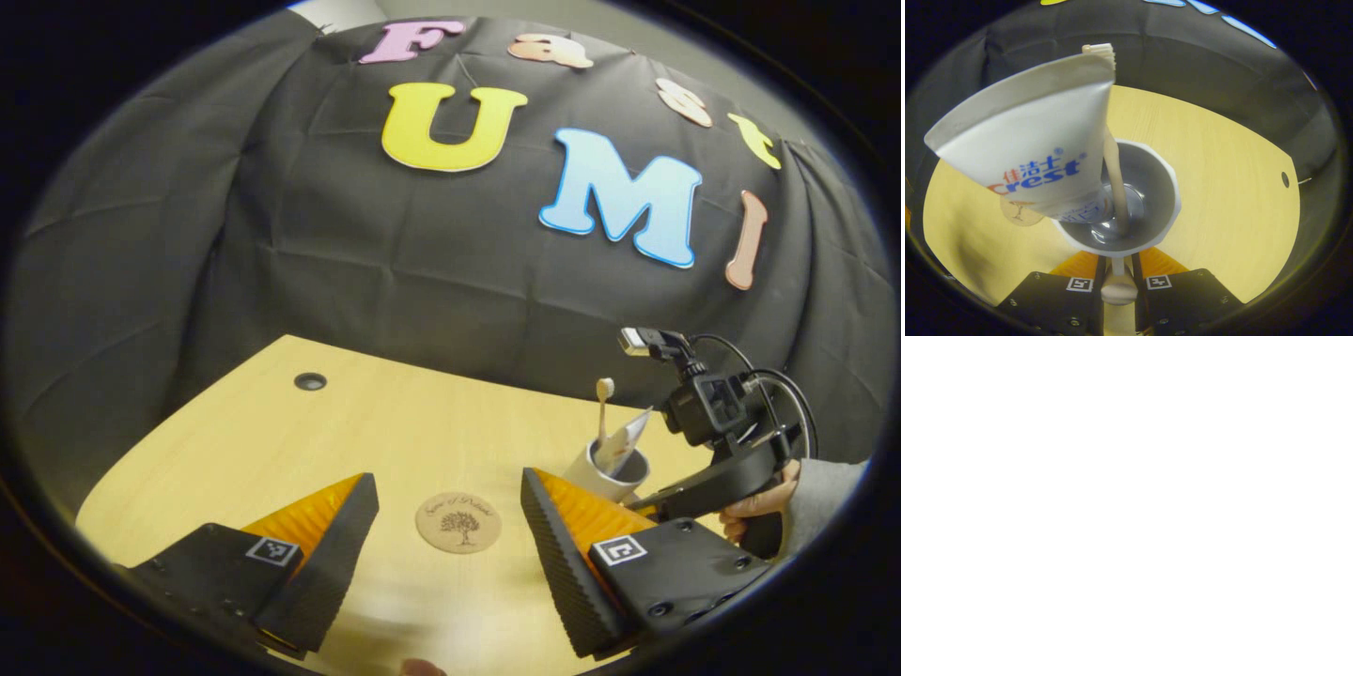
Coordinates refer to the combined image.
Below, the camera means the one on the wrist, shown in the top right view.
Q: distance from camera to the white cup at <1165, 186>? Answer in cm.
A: Approx. 10.2 cm
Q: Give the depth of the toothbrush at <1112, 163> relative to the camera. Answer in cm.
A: Approx. 9.4 cm
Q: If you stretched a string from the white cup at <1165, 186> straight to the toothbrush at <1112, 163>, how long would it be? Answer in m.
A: Approx. 0.041 m
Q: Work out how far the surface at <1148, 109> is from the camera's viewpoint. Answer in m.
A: Approx. 0.305 m
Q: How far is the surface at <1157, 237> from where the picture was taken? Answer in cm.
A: Approx. 7.9 cm
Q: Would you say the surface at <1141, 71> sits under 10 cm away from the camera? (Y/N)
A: N
